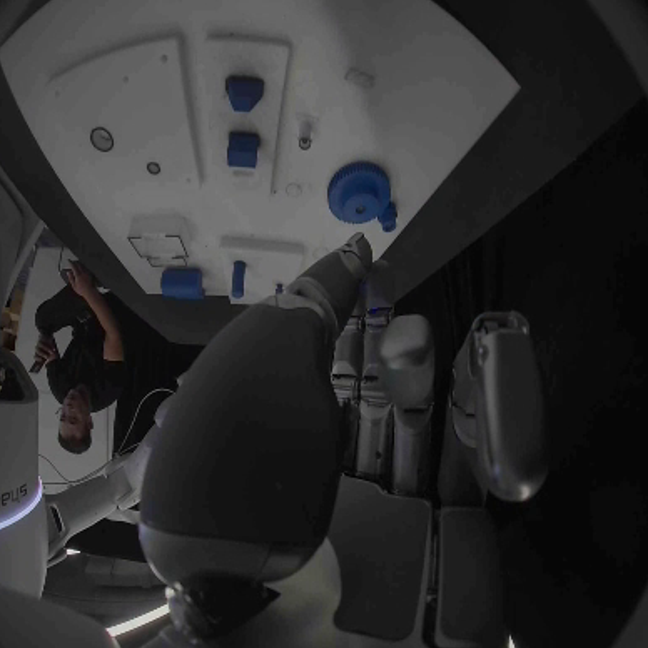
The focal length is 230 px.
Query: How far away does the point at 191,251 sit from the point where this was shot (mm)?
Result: 267 mm
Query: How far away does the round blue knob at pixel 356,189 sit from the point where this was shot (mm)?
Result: 191 mm
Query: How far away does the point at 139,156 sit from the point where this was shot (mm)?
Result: 132 mm
